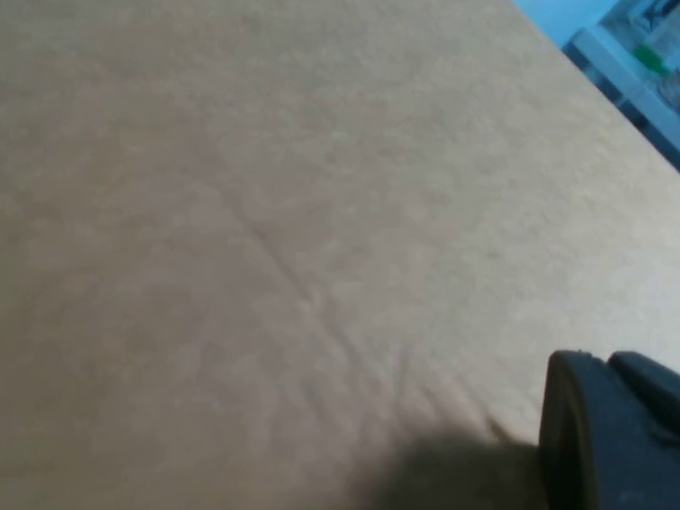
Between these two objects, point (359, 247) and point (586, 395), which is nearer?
point (586, 395)

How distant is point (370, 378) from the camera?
0.120 meters

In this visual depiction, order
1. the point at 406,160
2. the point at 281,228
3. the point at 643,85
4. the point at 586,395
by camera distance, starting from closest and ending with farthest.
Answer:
the point at 586,395, the point at 281,228, the point at 406,160, the point at 643,85

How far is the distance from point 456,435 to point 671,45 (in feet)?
5.856

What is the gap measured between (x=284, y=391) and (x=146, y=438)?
23mm

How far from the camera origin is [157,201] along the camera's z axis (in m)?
0.126

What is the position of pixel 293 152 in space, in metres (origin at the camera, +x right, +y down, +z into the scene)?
(-0.010, -0.023, 0.152)

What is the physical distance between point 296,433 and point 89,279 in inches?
1.61

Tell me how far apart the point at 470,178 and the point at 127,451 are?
0.370ft

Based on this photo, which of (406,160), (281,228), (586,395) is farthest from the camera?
(406,160)

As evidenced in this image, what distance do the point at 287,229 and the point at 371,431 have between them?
1.70 inches

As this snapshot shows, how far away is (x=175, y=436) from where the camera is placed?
100 millimetres

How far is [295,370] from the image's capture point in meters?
0.115

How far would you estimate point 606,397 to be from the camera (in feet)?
0.320

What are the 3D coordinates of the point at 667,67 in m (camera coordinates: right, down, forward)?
(0.747, -0.428, 1.576)

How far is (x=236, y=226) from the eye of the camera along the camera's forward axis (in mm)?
130

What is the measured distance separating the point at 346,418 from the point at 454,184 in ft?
0.257

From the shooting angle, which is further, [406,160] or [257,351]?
[406,160]

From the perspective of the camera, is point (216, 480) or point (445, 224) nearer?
point (216, 480)

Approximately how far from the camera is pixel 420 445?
4.58 inches

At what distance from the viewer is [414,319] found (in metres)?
0.134

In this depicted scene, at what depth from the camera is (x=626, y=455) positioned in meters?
0.083

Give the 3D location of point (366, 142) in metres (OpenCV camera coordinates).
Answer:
(0.007, -0.028, 0.166)
